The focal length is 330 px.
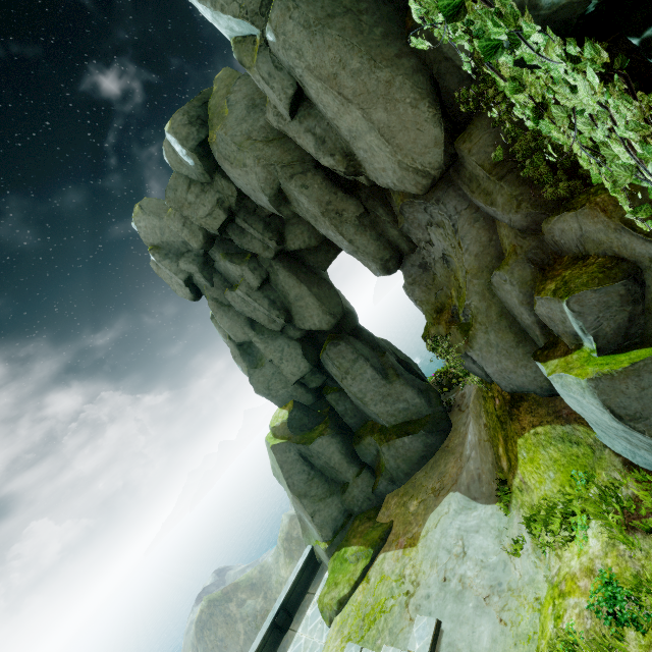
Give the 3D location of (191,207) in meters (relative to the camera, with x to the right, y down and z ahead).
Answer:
(-5.70, -5.01, 13.76)

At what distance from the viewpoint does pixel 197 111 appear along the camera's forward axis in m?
11.4

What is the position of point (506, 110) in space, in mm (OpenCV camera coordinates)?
(3179, -3787, 5730)

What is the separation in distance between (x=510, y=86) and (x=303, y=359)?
571 inches

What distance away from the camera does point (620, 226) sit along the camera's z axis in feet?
14.6

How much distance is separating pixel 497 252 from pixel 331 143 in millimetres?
4976

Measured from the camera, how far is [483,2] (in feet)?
8.05

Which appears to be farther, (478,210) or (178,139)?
(178,139)

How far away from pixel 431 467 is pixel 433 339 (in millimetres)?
6356

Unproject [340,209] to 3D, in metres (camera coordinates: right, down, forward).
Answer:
(0.46, -3.63, 10.14)

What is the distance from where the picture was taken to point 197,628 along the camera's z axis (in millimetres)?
41562

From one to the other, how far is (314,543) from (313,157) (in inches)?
692

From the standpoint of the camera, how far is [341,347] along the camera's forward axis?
635 inches

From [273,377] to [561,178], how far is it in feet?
49.7

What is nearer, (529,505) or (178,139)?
(529,505)

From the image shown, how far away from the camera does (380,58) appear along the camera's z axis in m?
6.46

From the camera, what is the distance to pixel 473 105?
6430 mm

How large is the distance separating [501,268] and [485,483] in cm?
683

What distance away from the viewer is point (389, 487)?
1471 cm

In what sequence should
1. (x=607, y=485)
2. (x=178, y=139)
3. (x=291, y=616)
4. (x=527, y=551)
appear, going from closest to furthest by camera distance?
1. (x=607, y=485)
2. (x=527, y=551)
3. (x=178, y=139)
4. (x=291, y=616)

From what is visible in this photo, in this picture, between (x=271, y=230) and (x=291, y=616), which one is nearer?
(x=271, y=230)

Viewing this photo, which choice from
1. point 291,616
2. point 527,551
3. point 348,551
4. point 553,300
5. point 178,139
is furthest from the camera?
point 291,616

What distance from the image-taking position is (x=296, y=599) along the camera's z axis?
15453 mm
